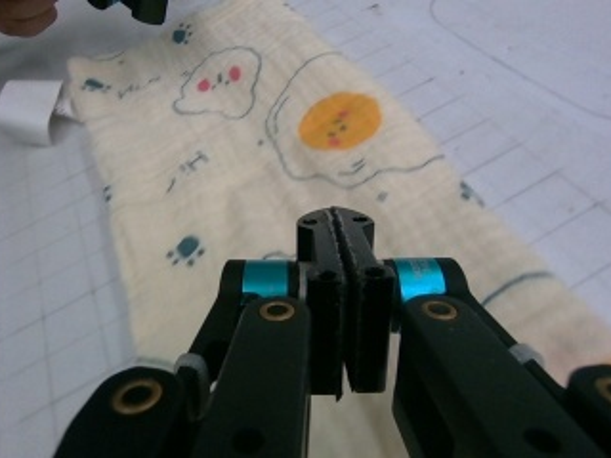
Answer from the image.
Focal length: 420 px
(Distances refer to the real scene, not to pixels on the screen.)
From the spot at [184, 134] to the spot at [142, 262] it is 80 mm.
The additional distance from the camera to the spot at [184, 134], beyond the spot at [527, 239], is 64 mm.
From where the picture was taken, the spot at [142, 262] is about 173 mm away.
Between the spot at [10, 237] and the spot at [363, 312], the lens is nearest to the spot at [363, 312].
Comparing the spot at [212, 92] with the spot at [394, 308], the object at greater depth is the spot at [212, 92].
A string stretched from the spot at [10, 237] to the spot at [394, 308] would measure 207 mm.
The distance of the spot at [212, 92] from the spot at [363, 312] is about 190 mm.
